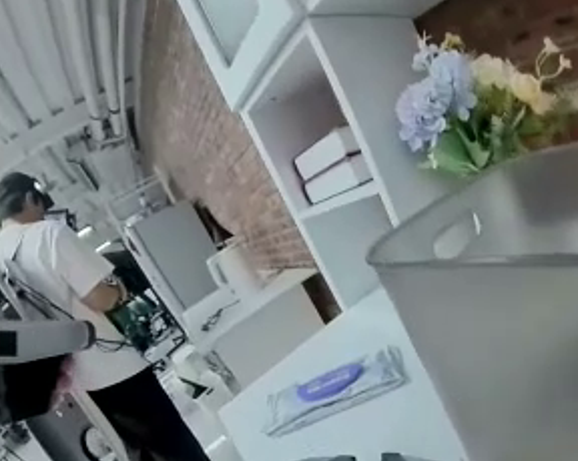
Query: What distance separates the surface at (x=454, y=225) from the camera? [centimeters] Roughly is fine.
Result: In this image, the depth of the surface at (x=454, y=225) is roughly 23 cm.
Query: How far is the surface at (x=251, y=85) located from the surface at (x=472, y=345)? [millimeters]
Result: The segment joining the surface at (x=251, y=85) and the surface at (x=472, y=345) has a length of 569 mm.
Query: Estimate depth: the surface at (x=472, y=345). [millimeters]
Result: The camera sees the surface at (x=472, y=345) at a depth of 113 mm.
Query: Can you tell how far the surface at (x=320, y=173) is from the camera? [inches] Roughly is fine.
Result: Along the camera's viewing axis, the surface at (x=320, y=173) is 23 in out.
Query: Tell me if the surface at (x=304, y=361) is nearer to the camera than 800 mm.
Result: yes
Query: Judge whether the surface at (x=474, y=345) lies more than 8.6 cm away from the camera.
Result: yes
